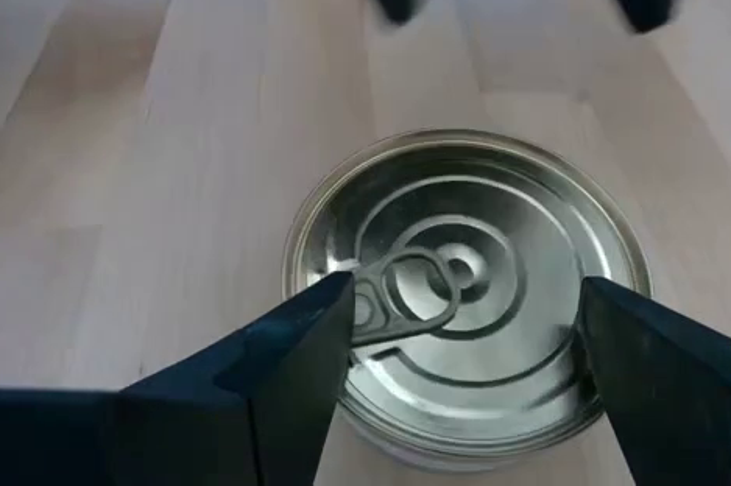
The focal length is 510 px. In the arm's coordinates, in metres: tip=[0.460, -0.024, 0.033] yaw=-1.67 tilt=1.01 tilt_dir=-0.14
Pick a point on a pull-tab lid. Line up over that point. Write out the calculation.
Pull-tab lid: pixel (482, 237)
Where the gripper would land: (464, 315)
Error right in the image ≈ 0.005 m
Error up in the image ≈ 0.020 m
Image right, in the arm's axes = (cos(yaw), sin(yaw)) = (cos(-1.67), sin(-1.67)) = (-0.099, -0.995)
Image up, in the arm's axes = (-sin(yaw), cos(yaw)) = (0.995, -0.099)
Move = error right · image right + error up · image up = 0.005 · (-0.099, -0.995) + 0.020 · (0.995, -0.099) = (0.019, -0.007) m
New position = tip + move = (0.460, -0.024) + (0.019, -0.007) = (0.479, -0.031) m
Distance to move = √(0.019² + (-0.007)²) = 0.02025 m
Lined up before the move (within 0.02 m)? 0.02025 ≥ 0.02, so no
